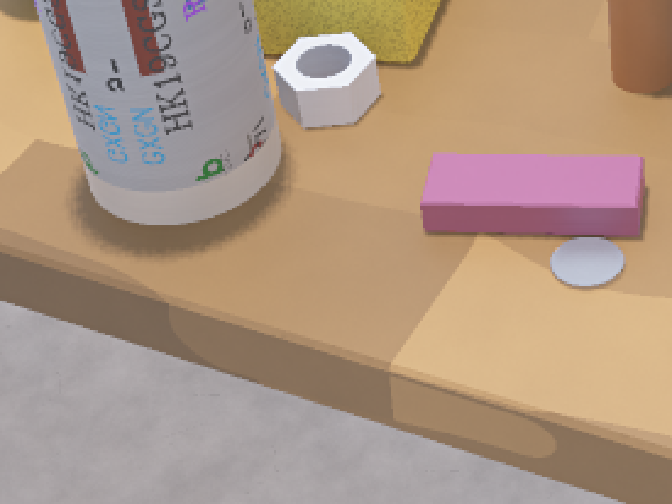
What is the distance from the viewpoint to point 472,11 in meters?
0.695

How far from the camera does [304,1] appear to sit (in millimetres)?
668

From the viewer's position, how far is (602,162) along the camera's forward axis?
0.597m

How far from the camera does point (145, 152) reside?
0.605 meters

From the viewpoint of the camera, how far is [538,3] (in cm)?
69.3

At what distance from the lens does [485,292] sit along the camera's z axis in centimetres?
57.8

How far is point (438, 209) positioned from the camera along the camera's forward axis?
596 millimetres
